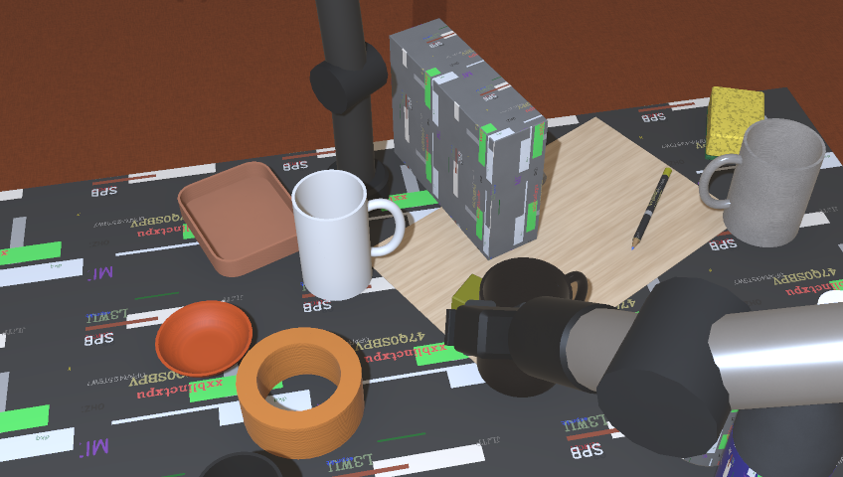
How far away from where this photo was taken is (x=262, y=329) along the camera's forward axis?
1034mm

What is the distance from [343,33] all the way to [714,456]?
1.690 ft

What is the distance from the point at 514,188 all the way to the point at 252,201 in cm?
30.8

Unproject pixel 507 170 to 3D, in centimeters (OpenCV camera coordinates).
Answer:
(8.4, -6.7, 101.3)

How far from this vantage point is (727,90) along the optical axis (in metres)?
1.229

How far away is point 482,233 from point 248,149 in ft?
3.790

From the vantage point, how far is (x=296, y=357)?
97.5cm

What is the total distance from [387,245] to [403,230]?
0.029 m

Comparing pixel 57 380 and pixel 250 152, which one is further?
pixel 250 152

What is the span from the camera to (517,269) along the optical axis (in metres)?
0.963

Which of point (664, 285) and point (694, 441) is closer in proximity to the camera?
point (694, 441)

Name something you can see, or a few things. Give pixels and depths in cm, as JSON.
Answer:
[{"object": "mug", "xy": [766, 188], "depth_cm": 104.7}, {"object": "pen", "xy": [651, 207], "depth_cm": 113.5}]

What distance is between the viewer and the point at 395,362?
3.293 feet

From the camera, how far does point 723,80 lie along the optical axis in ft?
7.473

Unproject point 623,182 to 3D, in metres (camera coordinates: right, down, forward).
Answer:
(0.229, -0.064, 1.176)

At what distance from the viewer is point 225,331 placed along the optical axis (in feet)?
3.369

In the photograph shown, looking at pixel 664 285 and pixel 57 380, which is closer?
pixel 664 285

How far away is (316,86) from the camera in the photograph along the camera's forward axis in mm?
1044
